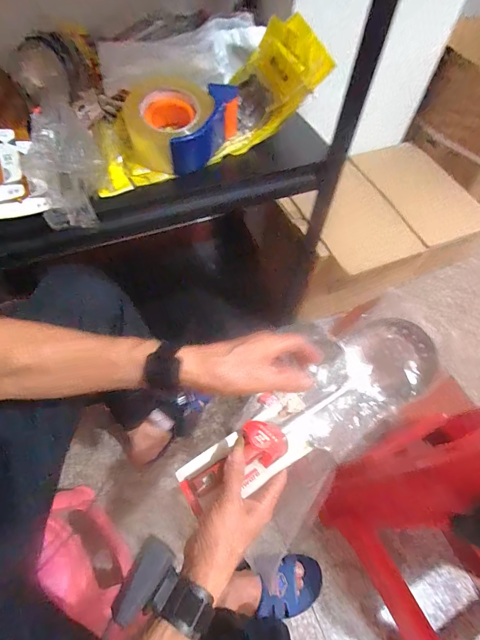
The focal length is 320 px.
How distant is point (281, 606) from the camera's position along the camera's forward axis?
1.926 feet

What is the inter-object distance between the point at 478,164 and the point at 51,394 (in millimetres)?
972

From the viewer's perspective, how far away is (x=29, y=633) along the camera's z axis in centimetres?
34.6

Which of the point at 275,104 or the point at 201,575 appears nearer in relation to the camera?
the point at 201,575

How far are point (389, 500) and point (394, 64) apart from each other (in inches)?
31.79

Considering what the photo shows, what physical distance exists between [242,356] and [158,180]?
0.30 meters

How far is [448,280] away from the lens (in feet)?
3.54

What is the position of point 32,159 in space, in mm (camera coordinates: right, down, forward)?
(-261, -200, 427)

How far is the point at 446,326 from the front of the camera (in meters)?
1.00

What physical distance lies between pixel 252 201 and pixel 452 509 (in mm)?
494

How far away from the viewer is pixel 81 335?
12.67 inches

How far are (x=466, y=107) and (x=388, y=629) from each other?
1.09m

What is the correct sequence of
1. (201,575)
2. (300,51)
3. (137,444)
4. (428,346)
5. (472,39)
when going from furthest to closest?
1. (472,39)
2. (137,444)
3. (300,51)
4. (428,346)
5. (201,575)

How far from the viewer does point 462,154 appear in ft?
2.57

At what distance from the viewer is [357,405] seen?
43.8 cm

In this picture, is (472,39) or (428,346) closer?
(428,346)

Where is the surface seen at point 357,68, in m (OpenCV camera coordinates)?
(0.144, -0.302, 0.411)

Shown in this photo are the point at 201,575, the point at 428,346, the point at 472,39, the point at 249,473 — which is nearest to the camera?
the point at 201,575

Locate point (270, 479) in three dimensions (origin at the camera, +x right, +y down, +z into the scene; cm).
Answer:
(3.8, 19.4, 37.9)

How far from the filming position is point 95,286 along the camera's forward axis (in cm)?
50.3

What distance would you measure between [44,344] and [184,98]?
0.37 meters

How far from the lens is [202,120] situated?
0.45m

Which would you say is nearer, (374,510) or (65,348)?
(65,348)
